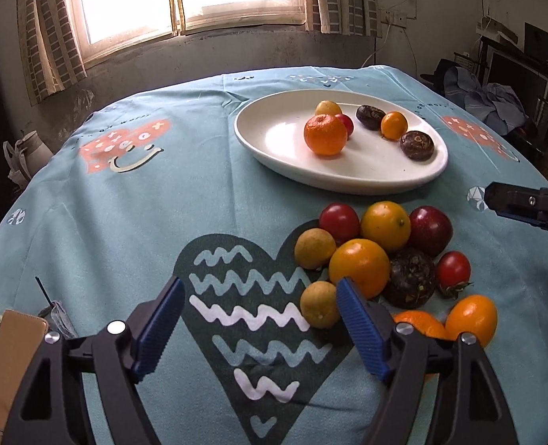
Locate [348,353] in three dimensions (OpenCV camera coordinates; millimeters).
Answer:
(44, 75, 121)

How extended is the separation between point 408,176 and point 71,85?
4.001 ft

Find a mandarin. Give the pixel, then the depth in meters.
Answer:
[325, 133], 0.233 meters

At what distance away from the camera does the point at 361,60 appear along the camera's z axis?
3.098 feet

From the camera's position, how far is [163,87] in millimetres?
887

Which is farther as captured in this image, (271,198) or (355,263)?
(271,198)

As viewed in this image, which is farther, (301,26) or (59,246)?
(301,26)

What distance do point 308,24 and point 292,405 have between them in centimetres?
110.3

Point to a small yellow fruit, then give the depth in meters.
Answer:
[319,304], 0.129 meters

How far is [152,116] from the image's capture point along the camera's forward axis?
351 mm

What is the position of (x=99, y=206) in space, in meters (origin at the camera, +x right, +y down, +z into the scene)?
(-0.181, -0.015, 0.206)

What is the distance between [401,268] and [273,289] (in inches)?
3.35

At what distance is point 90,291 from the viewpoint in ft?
0.474

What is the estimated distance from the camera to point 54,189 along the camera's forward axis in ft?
0.747

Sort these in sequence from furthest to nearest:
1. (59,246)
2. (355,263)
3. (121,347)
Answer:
(59,246)
(355,263)
(121,347)

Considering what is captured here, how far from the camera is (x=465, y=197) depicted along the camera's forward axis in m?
0.208

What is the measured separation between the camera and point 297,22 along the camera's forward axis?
0.787m

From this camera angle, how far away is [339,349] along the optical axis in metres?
0.124

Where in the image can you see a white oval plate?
(288, 161)

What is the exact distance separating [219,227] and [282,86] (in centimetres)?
34.1
